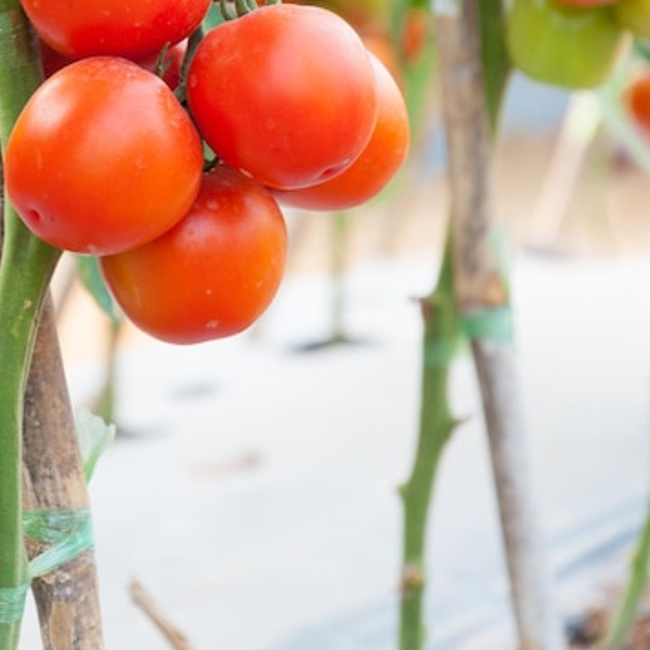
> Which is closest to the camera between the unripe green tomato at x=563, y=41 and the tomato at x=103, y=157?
the tomato
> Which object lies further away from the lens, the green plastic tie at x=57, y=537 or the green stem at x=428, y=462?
the green stem
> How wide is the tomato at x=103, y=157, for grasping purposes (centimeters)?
about 5.9 cm
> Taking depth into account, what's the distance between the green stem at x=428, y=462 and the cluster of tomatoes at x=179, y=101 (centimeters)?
about 43.6 cm
